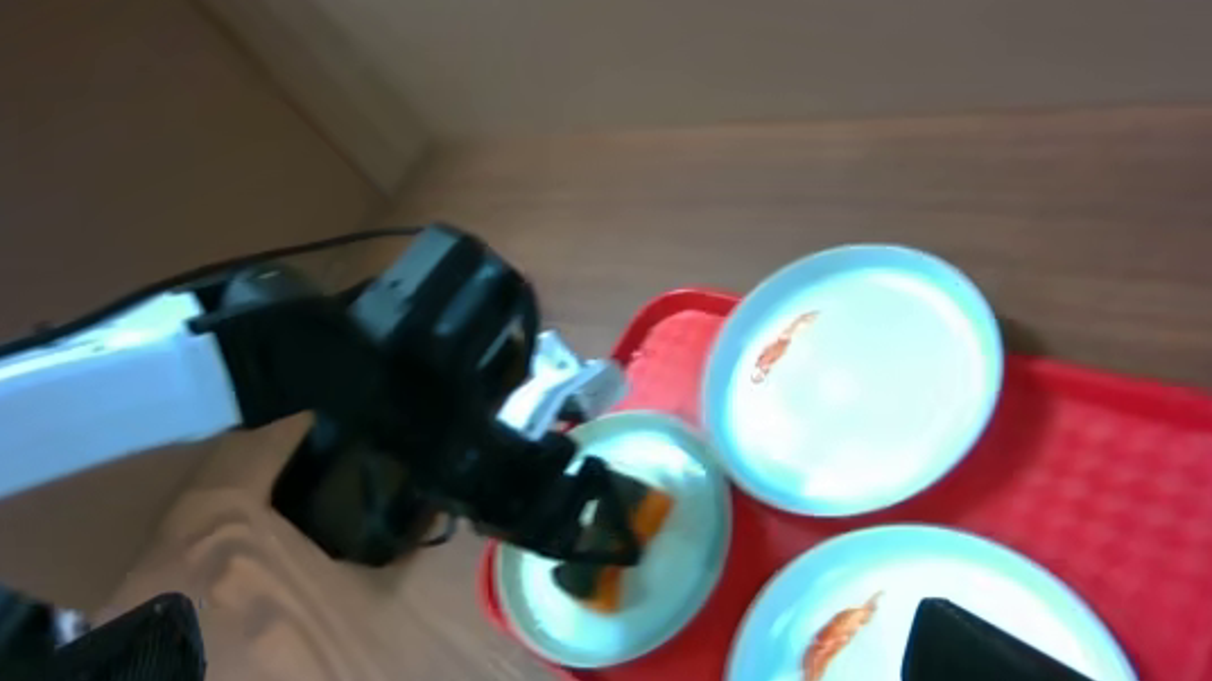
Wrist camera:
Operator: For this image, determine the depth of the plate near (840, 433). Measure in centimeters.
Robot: From the viewpoint of this photo, the plate near (840, 433) is 46.0cm away.
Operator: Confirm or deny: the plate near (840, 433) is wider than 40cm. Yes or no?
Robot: no
